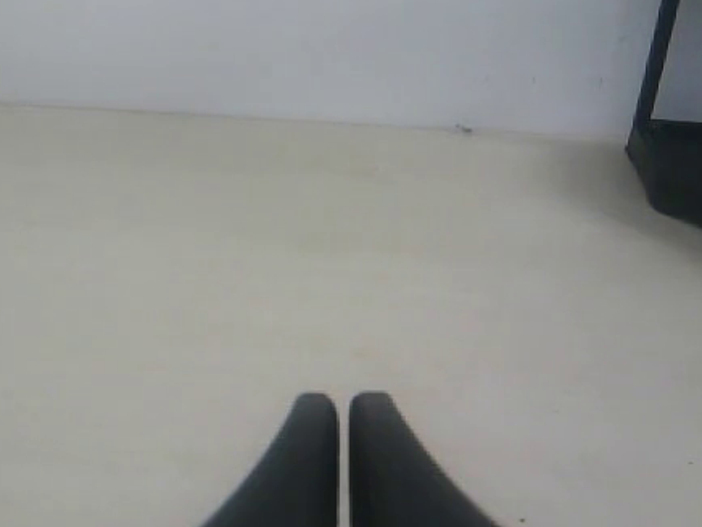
[INFO] the point at (x=115, y=97) depth (from camera): 717 mm
[INFO] Euclidean the point at (x=107, y=168)–the point at (x=197, y=439): 313 mm
[INFO] the point at (x=551, y=153) distance to camera: 660 mm
[INFO] camera range to the point at (x=202, y=62): 688 mm
[INFO] the point at (x=197, y=439) distance from viewpoint: 373 mm
[INFO] depth at the point at (x=185, y=190): 589 mm
[INFO] farther target (the point at (x=614, y=408), the point at (x=107, y=168)): The point at (x=107, y=168)
